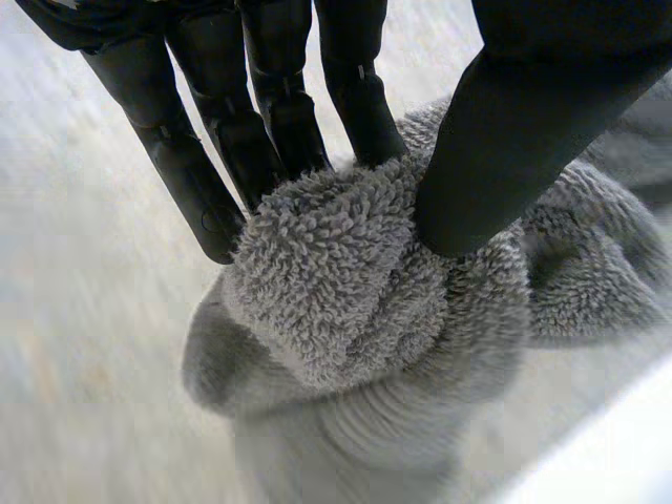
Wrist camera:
<question>If I'm looking through this camera, how far away is point (68, 248), in centimetres? Return JSON.</question>
<answer>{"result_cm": 57.8}</answer>
<question>Depth of point (323, 420) from the viewer, in centimetres? Return JSON.</question>
<answer>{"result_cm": 58.2}</answer>
<question>How far does the camera sit from point (45, 348), in centimetres? Return JSON.</question>
<answer>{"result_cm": 53.2}</answer>
<question>Which is farther out, point (55, 428) or point (588, 406)? Return JSON.</question>
<answer>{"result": "point (588, 406)"}</answer>
<question>Along the optical axis, what's the offset from point (138, 459) to point (37, 101), in centimetres? Return JSON.</question>
<answer>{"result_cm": 11.9}</answer>
<question>Work out how far point (138, 459) is from point (45, 348). [centimetres] Return JSON.</question>
<answer>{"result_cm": 18.8}</answer>
<question>What's the straight distance from point (588, 406) over to point (68, 248), in centimetres? Return JSON.</question>
<answer>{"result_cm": 84.8}</answer>
